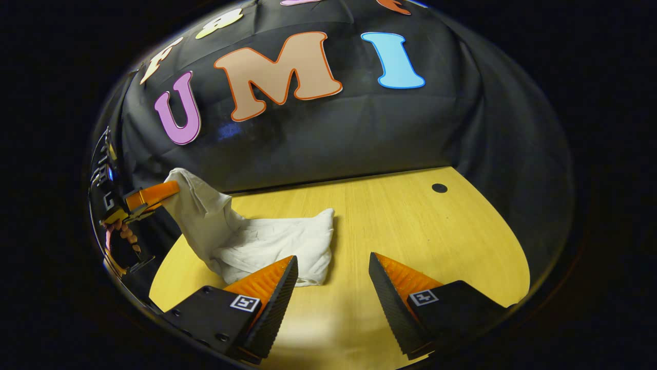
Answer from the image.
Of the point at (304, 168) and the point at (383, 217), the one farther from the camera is the point at (304, 168).
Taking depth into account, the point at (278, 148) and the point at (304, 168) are 13 cm apart.
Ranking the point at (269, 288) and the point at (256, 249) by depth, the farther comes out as the point at (256, 249).
